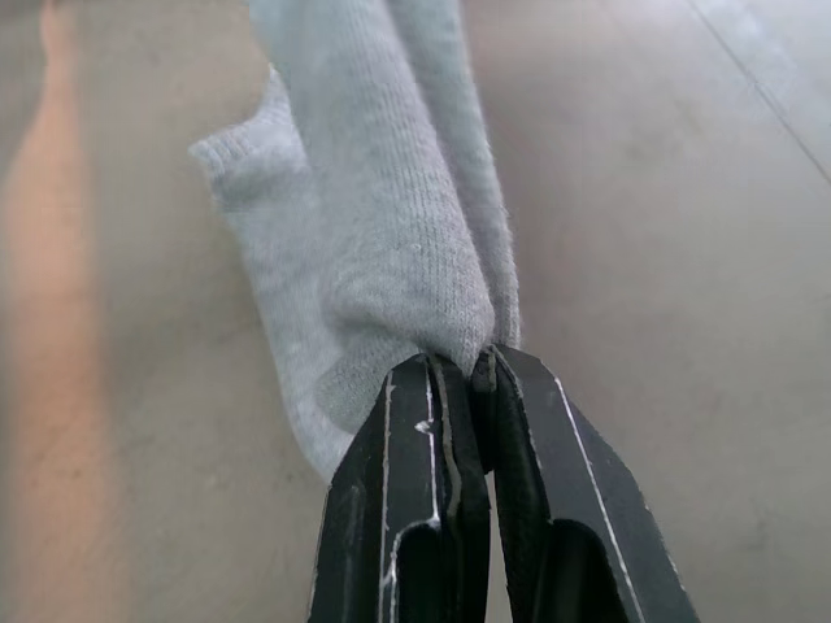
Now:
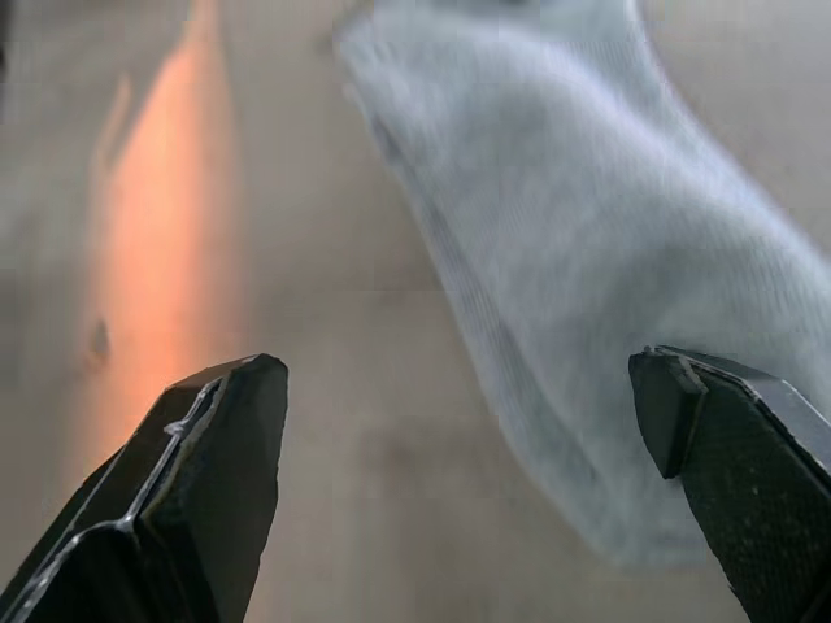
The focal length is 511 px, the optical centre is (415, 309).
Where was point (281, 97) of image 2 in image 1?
[134, 169]
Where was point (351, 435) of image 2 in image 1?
[192, 442]
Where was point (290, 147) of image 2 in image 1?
[142, 213]
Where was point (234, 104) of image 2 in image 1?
[92, 172]
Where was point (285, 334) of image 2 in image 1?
[140, 368]
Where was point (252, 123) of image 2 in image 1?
[109, 191]
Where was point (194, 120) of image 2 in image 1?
[55, 184]
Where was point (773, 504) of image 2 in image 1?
on the gripper
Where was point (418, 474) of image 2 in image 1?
[240, 466]
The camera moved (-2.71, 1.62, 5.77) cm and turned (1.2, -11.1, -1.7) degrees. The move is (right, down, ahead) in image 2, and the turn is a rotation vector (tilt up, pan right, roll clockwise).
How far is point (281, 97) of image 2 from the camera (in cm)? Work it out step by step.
In image 1: (134, 169)
Lens distortion: small
Corrected for the turn = (134, 169) rotated by (-1.2, 11.1, 1.7) degrees = (257, 185)
Disparity in y = 185 − 97 = 88 px
Pixels from centre = 185 − 309 = -124 px
Depth = (focal length × move down − pixels from centre × move ahead) / disparity = (511 × 1.62 − (-124) × 5.77) / 88 = (827.82 − (-715.48)) / 88 = 1543.3 / 88 = 17.5 cm
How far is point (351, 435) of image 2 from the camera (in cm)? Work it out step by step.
In image 1: (192, 442)
Lens distortion: small
Corrected for the turn = (192, 442) rotated by (-1.2, 11.1, 1.7) degrees = (297, 440)
Disparity in x = 297 − 351 = -54 px
Pixels from centre = 297 − 415 = -118 px
Depth = (focal length × move right − pixels from centre × move ahead) / disparity = (511 × (-2.71) − (-118) × 5.77) / (-54) = (-1384.81 − (-680.86)) / (-54) = -703.95 / (-54) = 13.0 cm
